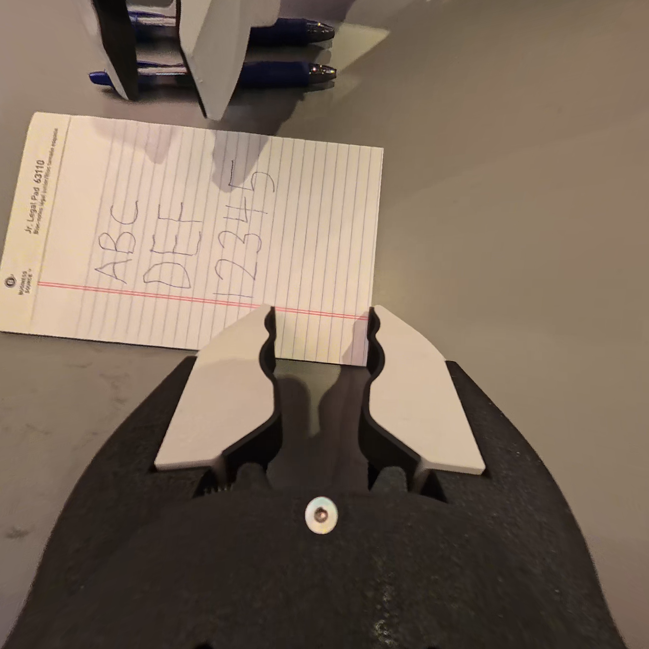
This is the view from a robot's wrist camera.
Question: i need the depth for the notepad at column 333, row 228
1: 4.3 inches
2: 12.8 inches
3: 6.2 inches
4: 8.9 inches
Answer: 3

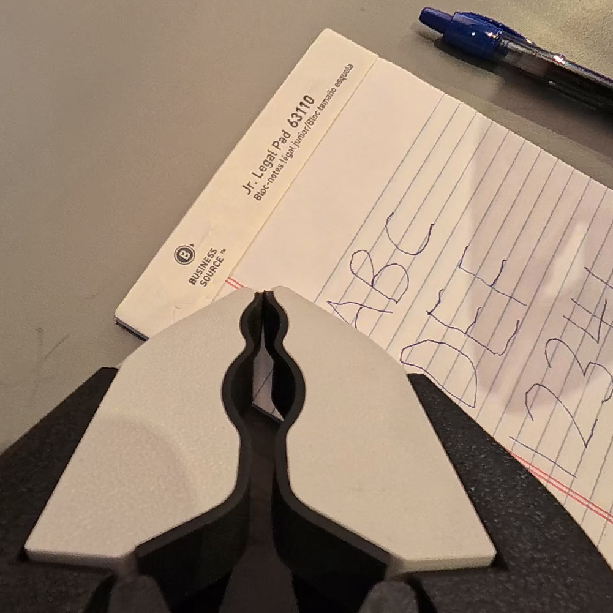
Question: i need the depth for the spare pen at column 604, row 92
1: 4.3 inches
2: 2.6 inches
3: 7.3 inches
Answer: 3

